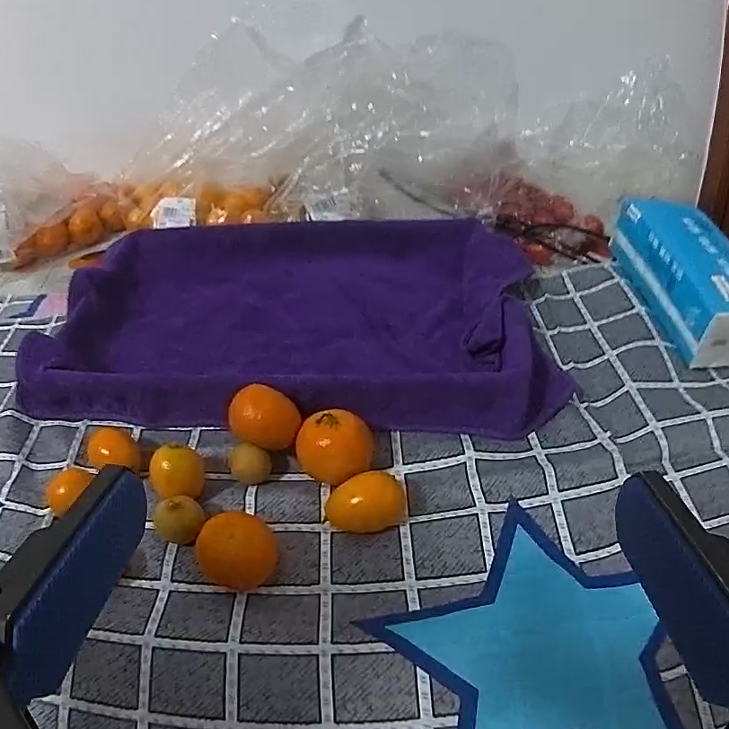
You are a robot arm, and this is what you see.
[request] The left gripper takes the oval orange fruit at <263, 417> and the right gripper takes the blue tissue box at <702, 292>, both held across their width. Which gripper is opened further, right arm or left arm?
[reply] Right arm
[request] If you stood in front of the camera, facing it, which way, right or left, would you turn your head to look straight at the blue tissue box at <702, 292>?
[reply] Left
